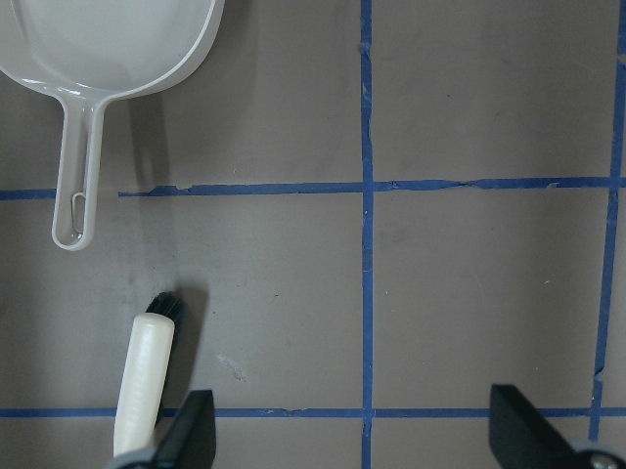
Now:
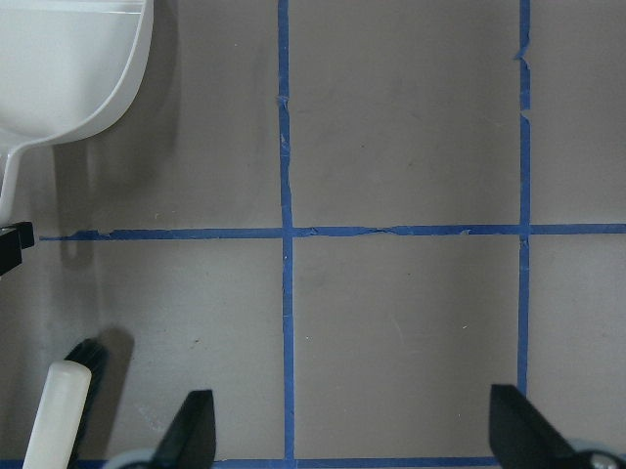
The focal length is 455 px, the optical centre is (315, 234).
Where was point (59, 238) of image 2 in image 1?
[138, 194]
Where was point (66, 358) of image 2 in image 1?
[147, 310]
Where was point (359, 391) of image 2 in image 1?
[437, 344]
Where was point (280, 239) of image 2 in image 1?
[360, 194]
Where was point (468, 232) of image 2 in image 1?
[555, 185]
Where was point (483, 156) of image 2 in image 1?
[575, 105]
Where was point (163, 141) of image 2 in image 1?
[240, 92]
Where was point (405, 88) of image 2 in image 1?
[495, 32]
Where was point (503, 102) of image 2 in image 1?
[599, 46]
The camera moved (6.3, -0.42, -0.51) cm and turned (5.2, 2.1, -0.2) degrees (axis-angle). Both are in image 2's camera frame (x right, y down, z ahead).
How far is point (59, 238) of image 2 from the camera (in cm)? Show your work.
Match in image 1: (138, 194)
Lens distortion: small
With the camera's turn undone = (138, 194) rotated by (-5.2, -2.1, 0.2) degrees = (119, 234)
Parallax in x = 119 - 59 = 60 px
Pixels from centre = 119 - 315 = -196 px
Depth = (focal length * move right - pixels from centre * move ahead) / parallax = (455 * 6.3 - (-196) * (-0.51)) / 60 = (2866.5 - 99.96) / 60 = 2766.54 / 60 = 46.1 cm
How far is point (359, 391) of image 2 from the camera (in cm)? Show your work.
Match in image 1: (437, 344)
Lens distortion: small
With the camera's turn undone = (437, 344) rotated by (-5.2, -2.1, 0.2) degrees = (422, 388)
Parallax in x = 422 - 359 = 63 px
Pixels from centre = 422 - 315 = 107 px
Depth = (focal length * move right - pixels from centre * move ahead) / parallax = (455 * 6.3 - 107 * (-0.51)) / 63 = (2866.5 - (-54.57)) / 63 = 2921.07 / 63 = 46.4 cm
